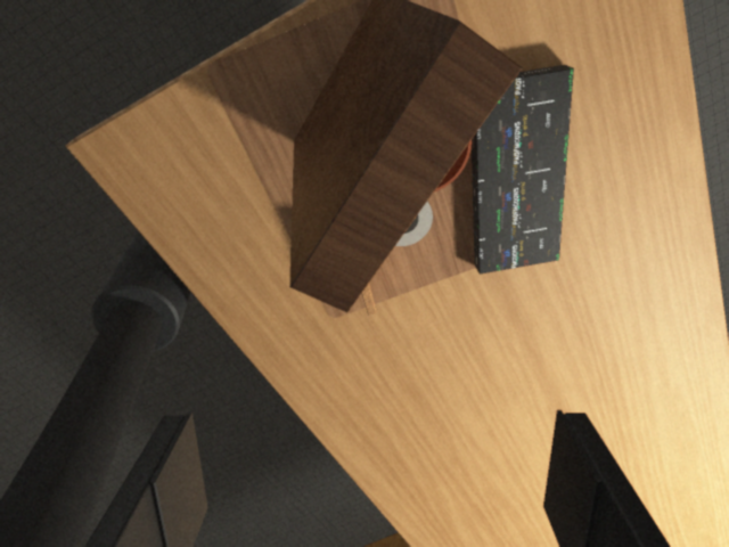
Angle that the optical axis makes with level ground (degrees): 58°
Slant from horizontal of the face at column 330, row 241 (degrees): 0°
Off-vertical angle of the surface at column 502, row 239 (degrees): 90°
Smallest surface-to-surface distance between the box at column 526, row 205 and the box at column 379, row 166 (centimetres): 7.7 cm
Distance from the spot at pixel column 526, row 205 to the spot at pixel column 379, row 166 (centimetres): 33.0 cm
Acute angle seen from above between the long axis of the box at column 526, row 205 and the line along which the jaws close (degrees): 83°
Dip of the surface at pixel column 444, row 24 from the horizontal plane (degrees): 90°
